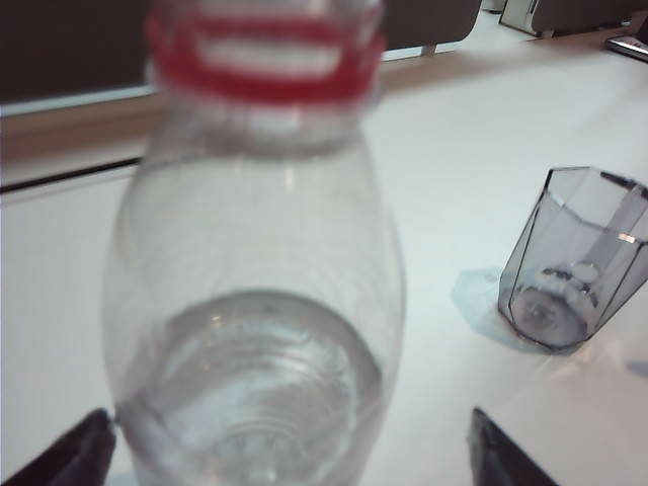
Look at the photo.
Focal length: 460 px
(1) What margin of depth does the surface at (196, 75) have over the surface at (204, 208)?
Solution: Approx. 148 millimetres.
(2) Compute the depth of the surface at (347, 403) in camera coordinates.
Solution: Approx. 257 millimetres.
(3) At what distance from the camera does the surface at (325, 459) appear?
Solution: Approx. 232 millimetres.
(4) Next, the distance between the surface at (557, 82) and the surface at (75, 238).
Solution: Approx. 773 millimetres.
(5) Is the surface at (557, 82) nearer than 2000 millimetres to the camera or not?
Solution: Yes.
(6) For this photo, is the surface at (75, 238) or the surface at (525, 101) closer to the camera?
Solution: The surface at (75, 238).
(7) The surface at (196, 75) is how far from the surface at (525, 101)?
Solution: Approx. 470 millimetres.
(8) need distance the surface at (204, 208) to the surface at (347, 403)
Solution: Approx. 209 millimetres.
